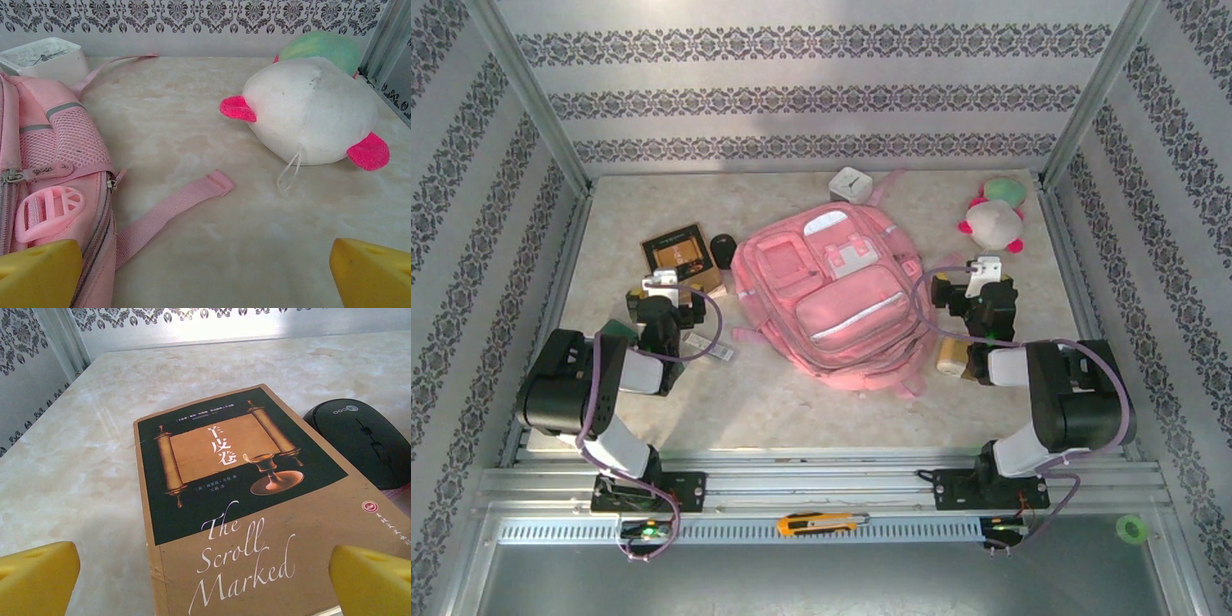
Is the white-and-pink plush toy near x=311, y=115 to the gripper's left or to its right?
I'd say right.
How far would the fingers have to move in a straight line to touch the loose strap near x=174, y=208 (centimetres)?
About 12.2 cm straight-line.
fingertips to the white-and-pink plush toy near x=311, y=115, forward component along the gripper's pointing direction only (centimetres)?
The white-and-pink plush toy near x=311, y=115: 12.8 cm.
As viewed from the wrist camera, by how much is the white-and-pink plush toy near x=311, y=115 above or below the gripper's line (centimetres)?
About 1.4 cm up.
